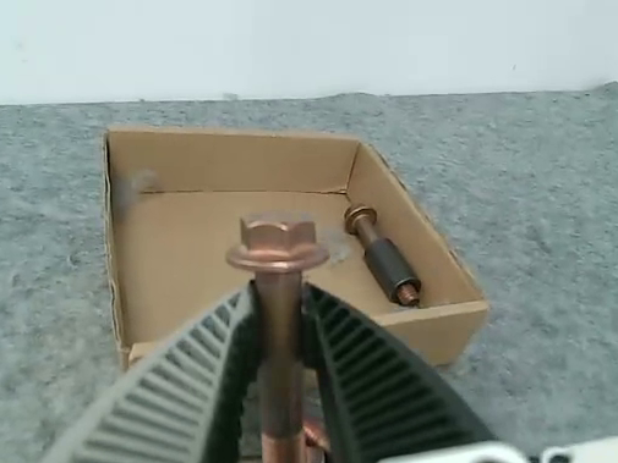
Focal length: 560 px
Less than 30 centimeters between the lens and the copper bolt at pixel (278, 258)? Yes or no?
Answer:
yes
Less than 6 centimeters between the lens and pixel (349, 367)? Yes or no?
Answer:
no
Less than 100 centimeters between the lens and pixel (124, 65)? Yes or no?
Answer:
yes
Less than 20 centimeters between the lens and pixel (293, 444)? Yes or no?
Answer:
yes
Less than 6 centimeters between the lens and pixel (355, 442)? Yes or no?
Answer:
no
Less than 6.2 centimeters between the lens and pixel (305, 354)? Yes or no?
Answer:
no
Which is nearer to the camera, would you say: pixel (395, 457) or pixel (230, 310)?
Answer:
pixel (395, 457)
